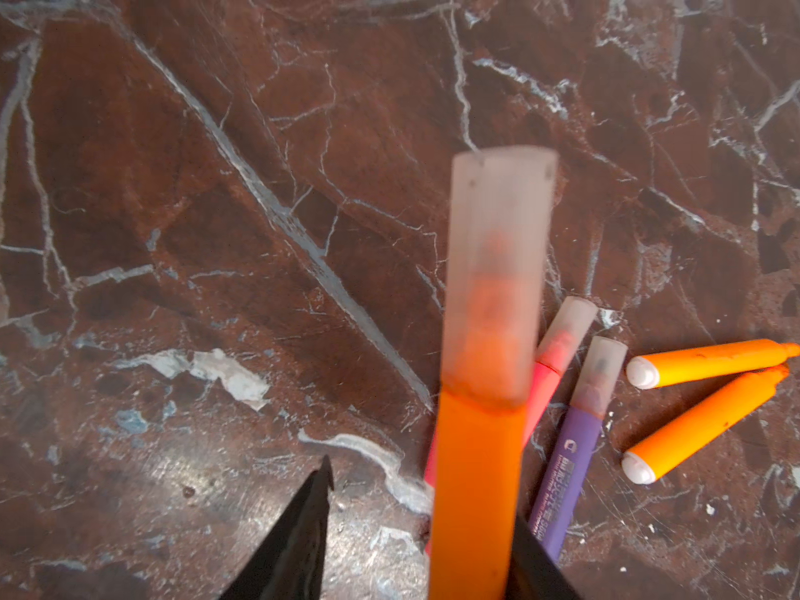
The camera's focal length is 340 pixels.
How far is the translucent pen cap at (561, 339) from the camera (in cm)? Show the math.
True span ~ 3.6 cm
Edge pixels: (547, 366), (584, 299)
Span in the image = sqrt((584 - 547)**2 + (366 - 299)**2) = 77 px
Depth = focal length * true span / span in the image = 340 * 3.6 / 77 = 15.9 cm
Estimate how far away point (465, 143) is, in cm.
16.1
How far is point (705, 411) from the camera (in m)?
0.180
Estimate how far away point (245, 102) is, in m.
0.138
